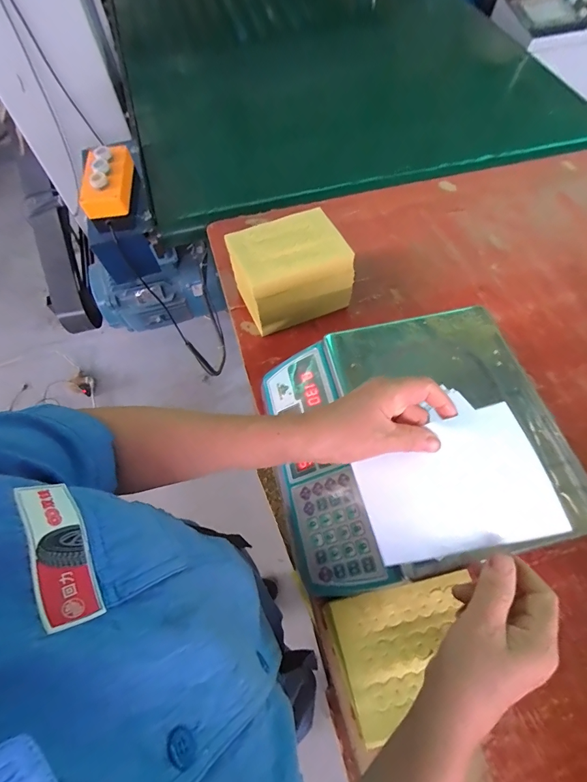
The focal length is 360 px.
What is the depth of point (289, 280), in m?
0.521
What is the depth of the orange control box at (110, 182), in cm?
67.4
